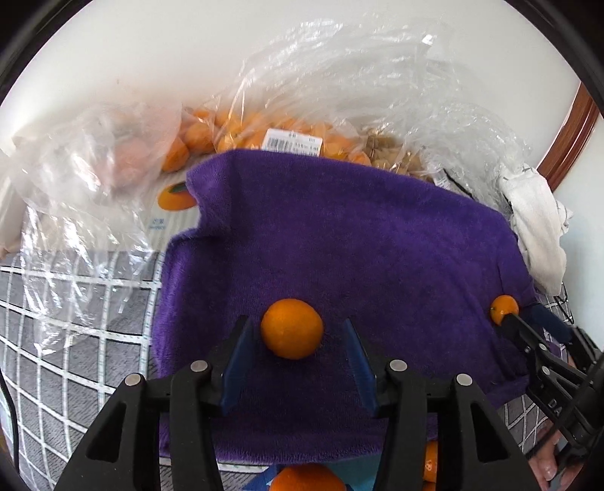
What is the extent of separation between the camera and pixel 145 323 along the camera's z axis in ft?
0.408

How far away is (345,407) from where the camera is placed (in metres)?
0.119

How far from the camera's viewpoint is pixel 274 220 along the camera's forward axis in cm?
18.0

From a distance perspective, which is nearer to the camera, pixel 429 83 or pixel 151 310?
pixel 151 310

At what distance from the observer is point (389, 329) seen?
150mm

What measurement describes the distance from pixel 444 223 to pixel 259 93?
0.241 meters

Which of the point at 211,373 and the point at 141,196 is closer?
the point at 211,373

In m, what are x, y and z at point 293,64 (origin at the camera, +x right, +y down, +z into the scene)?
(-0.005, -0.208, 0.178)

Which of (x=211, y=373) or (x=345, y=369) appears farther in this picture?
(x=345, y=369)

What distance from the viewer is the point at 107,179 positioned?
0.129 metres

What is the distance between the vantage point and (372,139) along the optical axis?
0.772 ft

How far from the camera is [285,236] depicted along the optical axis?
17.5cm

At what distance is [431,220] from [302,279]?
0.157 m

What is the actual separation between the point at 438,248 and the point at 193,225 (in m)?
0.225

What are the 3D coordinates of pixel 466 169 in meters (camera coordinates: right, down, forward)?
(0.215, -0.119, 0.222)

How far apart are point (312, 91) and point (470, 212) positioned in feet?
0.729

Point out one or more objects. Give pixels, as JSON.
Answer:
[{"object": "plain white wall", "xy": [151, 56]}]

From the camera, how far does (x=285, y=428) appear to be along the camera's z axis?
10.7 cm
